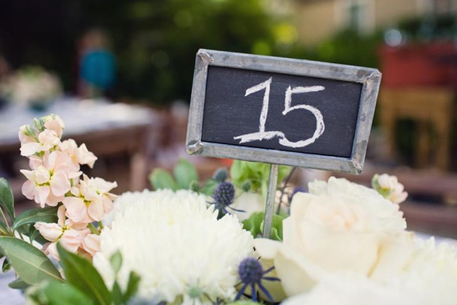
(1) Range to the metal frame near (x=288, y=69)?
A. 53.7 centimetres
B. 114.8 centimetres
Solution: A
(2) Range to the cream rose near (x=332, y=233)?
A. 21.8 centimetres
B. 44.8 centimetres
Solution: B
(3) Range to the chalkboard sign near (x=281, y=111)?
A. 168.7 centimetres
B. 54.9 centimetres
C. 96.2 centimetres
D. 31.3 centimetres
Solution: B
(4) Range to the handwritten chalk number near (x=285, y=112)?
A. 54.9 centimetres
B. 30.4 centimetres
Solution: A
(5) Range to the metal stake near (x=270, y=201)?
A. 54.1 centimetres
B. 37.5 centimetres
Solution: A
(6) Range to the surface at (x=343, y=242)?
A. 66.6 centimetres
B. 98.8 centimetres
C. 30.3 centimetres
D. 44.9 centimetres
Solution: D
